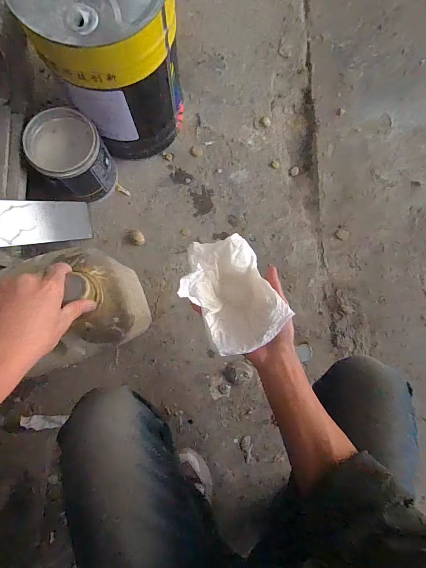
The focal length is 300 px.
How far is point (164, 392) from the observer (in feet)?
2.394

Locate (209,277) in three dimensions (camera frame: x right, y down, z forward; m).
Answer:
(-0.005, -0.009, 0.431)

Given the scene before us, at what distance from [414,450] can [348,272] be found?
43.8 cm

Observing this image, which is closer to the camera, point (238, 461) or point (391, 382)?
point (391, 382)

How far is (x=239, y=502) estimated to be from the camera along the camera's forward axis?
0.687m

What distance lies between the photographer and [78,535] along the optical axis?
1.257 feet

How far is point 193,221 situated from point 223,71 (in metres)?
0.434

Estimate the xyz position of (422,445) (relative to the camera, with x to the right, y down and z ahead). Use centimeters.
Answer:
(53.6, 41.4, 77.5)

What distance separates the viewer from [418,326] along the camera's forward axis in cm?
76.8

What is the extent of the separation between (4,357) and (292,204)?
720 mm

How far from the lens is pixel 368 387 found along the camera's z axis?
0.501 meters

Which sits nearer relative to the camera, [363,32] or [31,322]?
[31,322]

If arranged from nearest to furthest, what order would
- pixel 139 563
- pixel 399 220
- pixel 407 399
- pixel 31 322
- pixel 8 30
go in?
pixel 31 322 < pixel 139 563 < pixel 407 399 < pixel 8 30 < pixel 399 220

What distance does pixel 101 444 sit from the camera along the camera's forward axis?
0.410 meters

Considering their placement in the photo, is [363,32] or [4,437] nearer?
[4,437]

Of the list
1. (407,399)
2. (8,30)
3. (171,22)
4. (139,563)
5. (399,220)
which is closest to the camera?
(139,563)

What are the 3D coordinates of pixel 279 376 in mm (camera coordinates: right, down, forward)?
(88, 123, 402)

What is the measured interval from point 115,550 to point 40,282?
1.121 ft

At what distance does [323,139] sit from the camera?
0.836 meters

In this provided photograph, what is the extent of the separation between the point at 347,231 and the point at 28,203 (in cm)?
75.6

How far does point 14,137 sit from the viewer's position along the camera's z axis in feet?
2.106

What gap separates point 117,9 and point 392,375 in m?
0.722

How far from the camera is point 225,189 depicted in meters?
0.798
